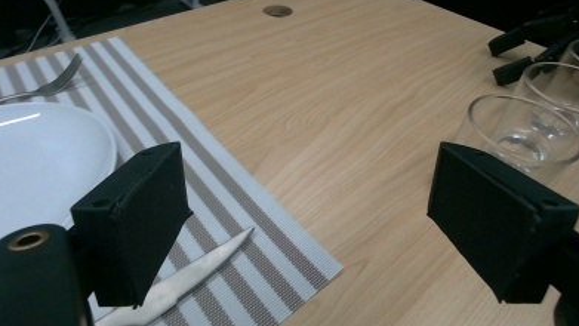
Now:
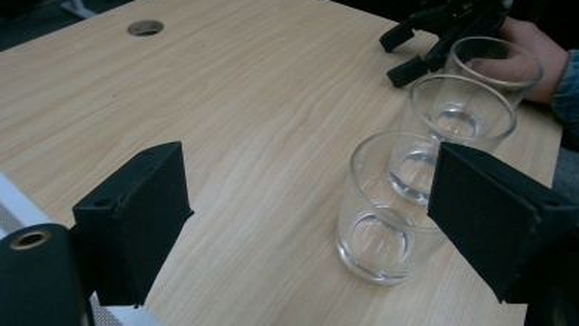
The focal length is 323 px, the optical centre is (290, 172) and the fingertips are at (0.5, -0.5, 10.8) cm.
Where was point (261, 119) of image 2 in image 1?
[373, 90]
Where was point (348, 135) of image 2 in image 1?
[450, 115]
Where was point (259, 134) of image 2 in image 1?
[371, 101]
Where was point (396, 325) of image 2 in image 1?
[467, 271]
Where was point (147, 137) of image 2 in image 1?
[278, 88]
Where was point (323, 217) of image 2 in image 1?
[422, 169]
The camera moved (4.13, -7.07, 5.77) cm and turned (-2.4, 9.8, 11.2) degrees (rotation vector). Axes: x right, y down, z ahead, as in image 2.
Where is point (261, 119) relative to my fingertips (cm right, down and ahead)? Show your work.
Same point in image 1: (373, 90)
Lens distortion: small
Without the rotation = (373, 90) rotated by (2.4, -9.8, -11.2) degrees = (299, 69)
Disparity in y = 69 - 119 = -50 px
Pixels from centre = 69 - 172 = -103 px
Depth = (focal length * move down - pixels from centre * move ahead) / disparity = (323 * (-7.07) - (-103) * 5.77) / (-50) = (-2283.61 - (-594.31)) / (-50) = -1689.3 / (-50) = 33.8 cm
Right of the camera = (x - centre x) * depth / focal length = (261 - 290) * 33.8 / 323 = -3.0 cm
Down from the camera = (y - centre y) * depth / focal length = (119 - 172) * 33.8 / 323 = -5.5 cm
From the fingertips = (right, down, depth) - fingertips = (-3.0, -5.5, 33.8) - (0.5, -0.5, 10.8) = (-3.5, -5.0, 23.0) cm
Is that point where the fingertips would close? no
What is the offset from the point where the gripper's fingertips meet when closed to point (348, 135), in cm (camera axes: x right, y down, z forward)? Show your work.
Same point in image 1: (450, 115)
Lens distortion: small
Without the rotation = (450, 115) rotated by (2.4, -9.8, -11.2) degrees = (373, 82)
Disparity in y = 82 - 135 = -53 px
Pixels from centre = 82 - 172 = -90 px
Depth = (focal length * move down - pixels from centre * move ahead) / disparity = (323 * (-7.07) - (-90) * 5.77) / (-53) = (-2283.61 - (-519.3)) / (-53) = -1764.31 / (-53) = 33.3 cm
Right of the camera = (x - centre x) * depth / focal length = (348 - 290) * 33.3 / 323 = 6.0 cm
Down from the camera = (y - centre y) * depth / focal length = (135 - 172) * 33.3 / 323 = -3.8 cm
From the fingertips = (right, down, depth) - fingertips = (6.0, -3.8, 33.3) - (0.5, -0.5, 10.8) = (5.5, -3.3, 22.5) cm
Is that point where the fingertips would close? no
